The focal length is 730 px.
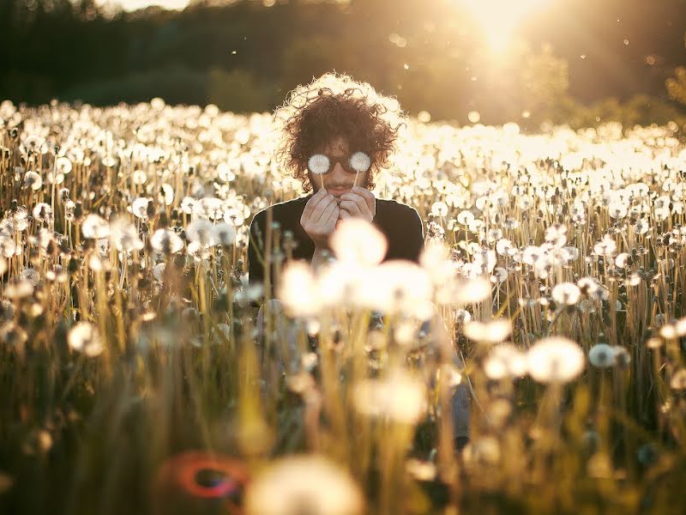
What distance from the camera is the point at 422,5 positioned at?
4051 cm

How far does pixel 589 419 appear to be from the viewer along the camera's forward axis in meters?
2.12

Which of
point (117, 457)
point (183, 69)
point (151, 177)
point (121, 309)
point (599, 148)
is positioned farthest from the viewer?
point (183, 69)

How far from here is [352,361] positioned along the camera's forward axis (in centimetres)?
210

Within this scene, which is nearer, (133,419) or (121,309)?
(133,419)

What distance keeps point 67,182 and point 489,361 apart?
494 centimetres

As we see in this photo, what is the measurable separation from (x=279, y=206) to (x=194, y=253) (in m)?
1.17

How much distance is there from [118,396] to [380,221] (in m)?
2.16

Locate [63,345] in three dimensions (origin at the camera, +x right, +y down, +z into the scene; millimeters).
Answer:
(-860, 270, 2247)

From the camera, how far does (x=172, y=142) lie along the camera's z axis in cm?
813

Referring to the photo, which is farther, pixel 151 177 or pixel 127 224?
pixel 151 177

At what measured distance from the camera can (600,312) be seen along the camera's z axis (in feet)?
10.6

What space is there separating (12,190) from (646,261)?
4.32 meters

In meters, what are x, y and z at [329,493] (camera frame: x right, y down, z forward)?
(-0.02, 0.40, 1.24)

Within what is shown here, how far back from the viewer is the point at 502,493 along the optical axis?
1.65 metres

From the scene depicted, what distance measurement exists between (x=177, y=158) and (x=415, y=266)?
393 cm

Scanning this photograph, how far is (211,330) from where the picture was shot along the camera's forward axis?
329 centimetres

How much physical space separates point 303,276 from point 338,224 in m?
1.43

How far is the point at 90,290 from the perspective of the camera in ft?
10.4

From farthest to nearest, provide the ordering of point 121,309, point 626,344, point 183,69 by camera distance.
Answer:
point 183,69
point 626,344
point 121,309

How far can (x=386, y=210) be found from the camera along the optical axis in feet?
13.0

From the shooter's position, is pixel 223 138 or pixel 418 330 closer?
pixel 418 330

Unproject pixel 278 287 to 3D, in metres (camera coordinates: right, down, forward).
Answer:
(-0.19, 0.09, 2.12)
